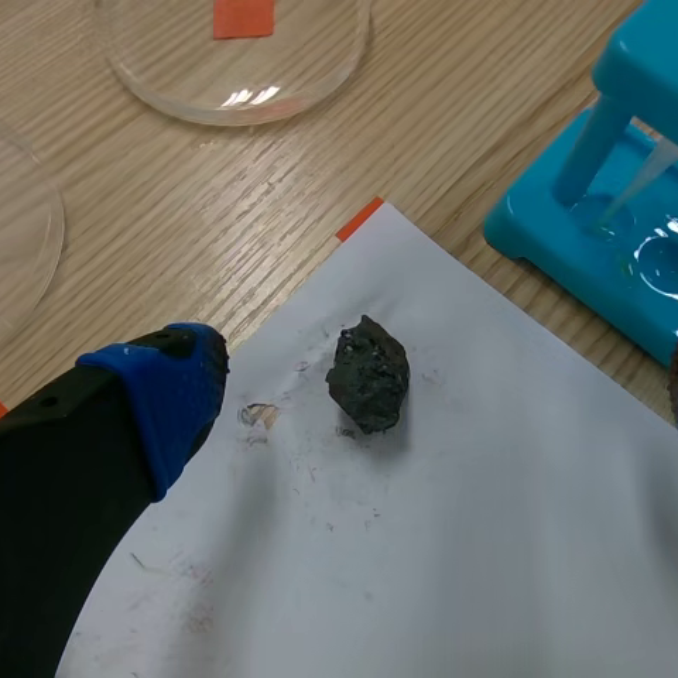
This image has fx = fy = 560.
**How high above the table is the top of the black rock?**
Roughly 1.8 centimeters

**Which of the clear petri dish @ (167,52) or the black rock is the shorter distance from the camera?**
The black rock

